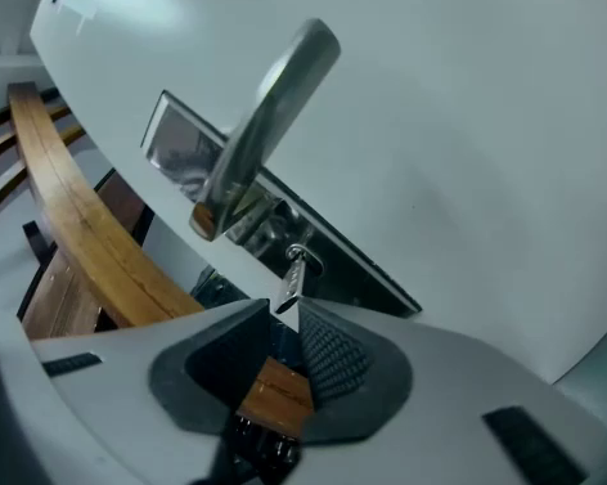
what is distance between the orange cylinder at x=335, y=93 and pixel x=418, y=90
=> Not in view.
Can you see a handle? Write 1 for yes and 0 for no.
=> 1
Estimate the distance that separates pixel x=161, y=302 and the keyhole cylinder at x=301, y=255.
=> 41.7 centimetres.
